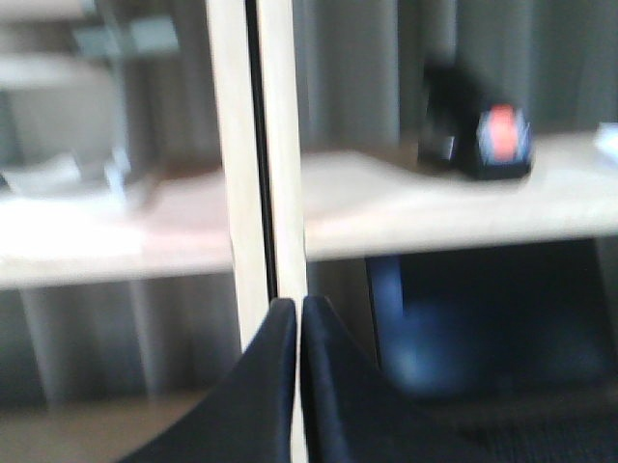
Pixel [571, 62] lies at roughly 66cm from the camera.
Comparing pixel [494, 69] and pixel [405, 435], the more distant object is pixel [494, 69].
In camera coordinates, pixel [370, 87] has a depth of 65cm.
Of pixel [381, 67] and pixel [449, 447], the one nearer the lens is pixel [449, 447].
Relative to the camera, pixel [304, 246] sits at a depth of 27cm.
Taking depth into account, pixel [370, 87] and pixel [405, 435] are 62cm apart.
